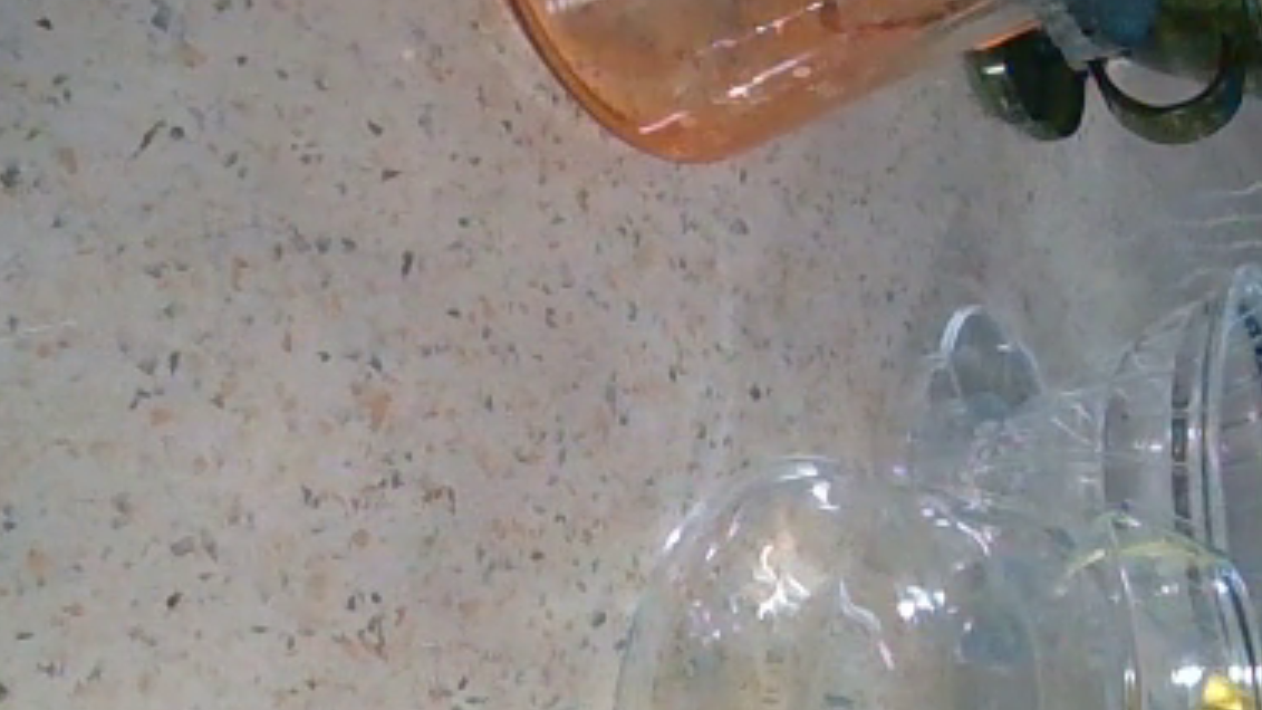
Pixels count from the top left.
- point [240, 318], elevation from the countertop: 0.000 m
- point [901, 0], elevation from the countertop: 0.069 m
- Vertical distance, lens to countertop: 0.157 m
